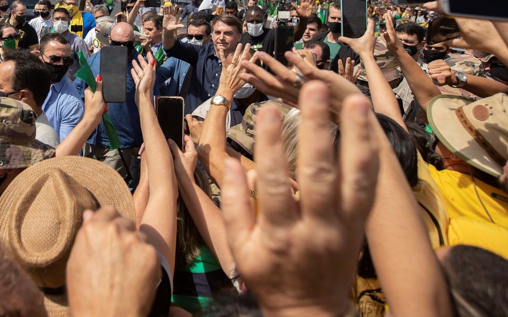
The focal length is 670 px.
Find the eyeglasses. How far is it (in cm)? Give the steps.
Pixel: (58, 59)
Endpoints: (39, 51), (73, 63)
Span in the image = sqrt((73 - 39)^2 + (63 - 51)^2) = 36 px
Physical span ≈ 15.6 cm
Distance from the camera = focal length * physical span / span in the image = 670 * 15.6 / 36 = 290.3 cm
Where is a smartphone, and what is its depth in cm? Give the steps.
Pixel: (114, 73)
Endpoints: (113, 46), (115, 102)
Span in the image = sqrt((115 - 113)^2 + (102 - 46)^2) = 56 px
Physical span ≈ 16.5 cm
Distance from the camera = focal length * physical span / span in the image = 670 * 16.5 / 56 = 197.4 cm
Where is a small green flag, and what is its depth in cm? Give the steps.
Pixel: (91, 84)
Endpoints: (78, 52), (117, 148)
Span in the image = sqrt((117 - 78)^2 + (148 - 52)^2) = 104 px
Physical span ≈ 30.7 cm
Distance from the camera = focal length * physical span / span in the image = 670 * 30.7 / 104 = 197.8 cm
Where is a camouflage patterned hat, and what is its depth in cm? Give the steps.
Pixel: (249, 124)
Endpoints: (234, 141), (279, 100)
Span in the image = sqrt((279 - 234)^2 + (141 - 100)^2) = 61 px
Physical span ≈ 19.8 cm
Distance from the camera = focal length * physical span / span in the image = 670 * 19.8 / 61 = 217.5 cm
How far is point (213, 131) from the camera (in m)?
1.83
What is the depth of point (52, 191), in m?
1.40
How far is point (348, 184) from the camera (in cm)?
109.0
